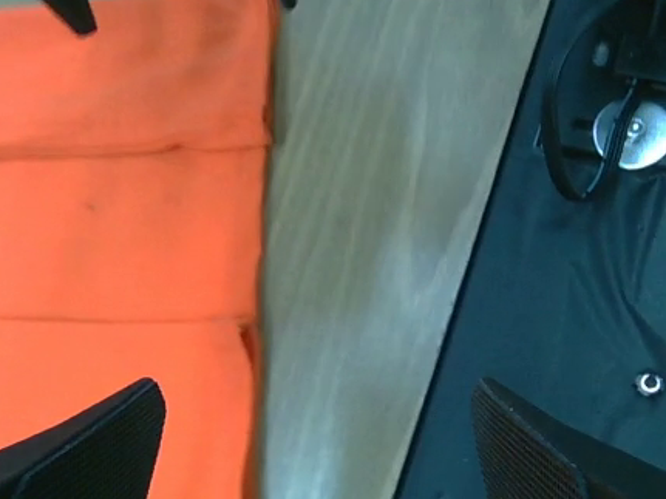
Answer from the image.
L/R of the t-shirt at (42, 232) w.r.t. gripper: Left
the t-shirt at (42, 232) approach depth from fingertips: 0.136 m
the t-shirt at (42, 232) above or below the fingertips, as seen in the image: Above
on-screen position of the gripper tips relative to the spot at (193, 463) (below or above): Above
